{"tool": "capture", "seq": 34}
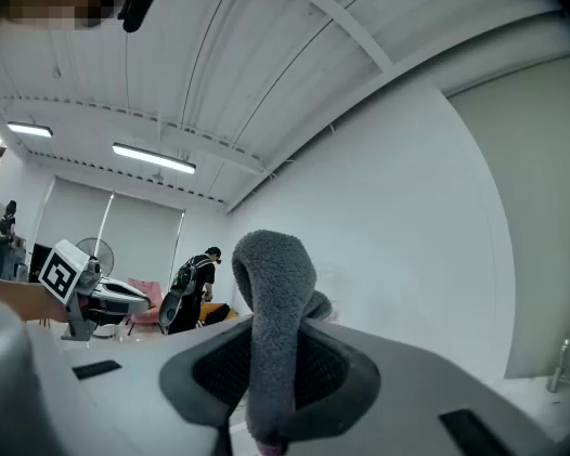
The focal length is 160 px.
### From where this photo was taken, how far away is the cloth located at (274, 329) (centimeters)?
8 cm

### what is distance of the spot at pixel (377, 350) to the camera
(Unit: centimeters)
6 cm

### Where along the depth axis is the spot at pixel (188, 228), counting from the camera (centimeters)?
302 cm

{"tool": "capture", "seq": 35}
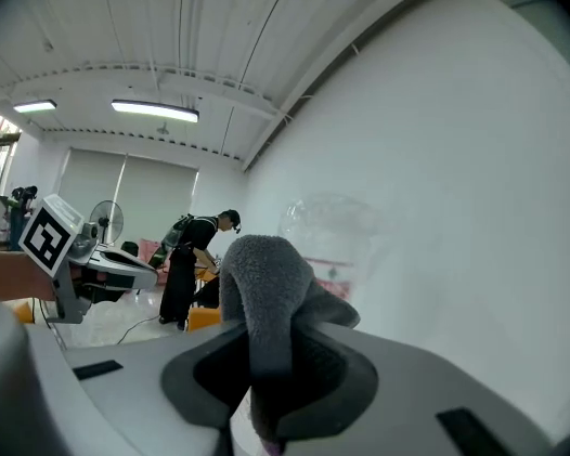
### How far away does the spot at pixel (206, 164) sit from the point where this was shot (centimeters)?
292 cm

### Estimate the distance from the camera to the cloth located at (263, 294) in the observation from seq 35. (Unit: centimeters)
8 cm

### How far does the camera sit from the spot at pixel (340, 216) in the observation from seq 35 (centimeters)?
39 cm

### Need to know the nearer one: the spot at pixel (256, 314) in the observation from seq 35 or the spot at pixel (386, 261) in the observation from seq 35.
The spot at pixel (256, 314) in the observation from seq 35

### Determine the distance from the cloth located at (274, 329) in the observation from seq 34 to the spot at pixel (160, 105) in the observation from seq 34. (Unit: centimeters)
223 cm

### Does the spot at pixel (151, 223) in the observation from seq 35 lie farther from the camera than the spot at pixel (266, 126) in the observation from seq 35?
Yep

